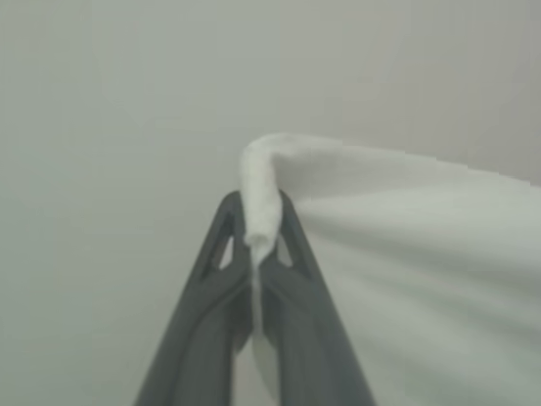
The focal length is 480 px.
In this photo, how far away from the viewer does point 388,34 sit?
0.437 m

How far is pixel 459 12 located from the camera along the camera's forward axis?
1.464ft

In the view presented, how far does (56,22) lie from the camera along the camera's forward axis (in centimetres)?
39.1

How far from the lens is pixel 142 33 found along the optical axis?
0.399 metres

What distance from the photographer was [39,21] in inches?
15.40

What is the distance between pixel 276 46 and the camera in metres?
0.417

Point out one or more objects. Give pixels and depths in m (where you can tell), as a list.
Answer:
- garment (496, 303)
- pale wall (46, 28): 0.393 m

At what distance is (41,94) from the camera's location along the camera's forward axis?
0.411 metres

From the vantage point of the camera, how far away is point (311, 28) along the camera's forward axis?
419 mm
